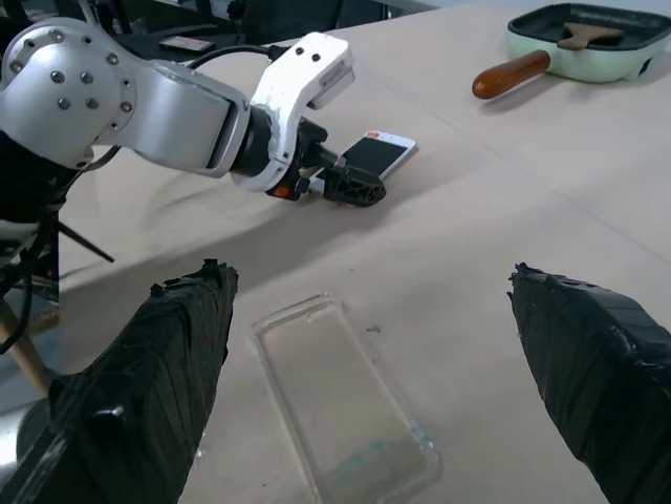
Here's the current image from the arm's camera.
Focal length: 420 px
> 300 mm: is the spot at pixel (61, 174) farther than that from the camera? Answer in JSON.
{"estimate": false}
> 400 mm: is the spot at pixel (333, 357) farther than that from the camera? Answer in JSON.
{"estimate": false}
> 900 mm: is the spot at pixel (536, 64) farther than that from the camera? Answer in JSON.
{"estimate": false}
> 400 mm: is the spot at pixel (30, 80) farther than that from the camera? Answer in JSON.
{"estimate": false}
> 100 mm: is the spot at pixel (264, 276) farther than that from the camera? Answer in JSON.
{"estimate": true}
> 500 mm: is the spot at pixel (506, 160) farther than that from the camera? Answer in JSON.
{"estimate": false}
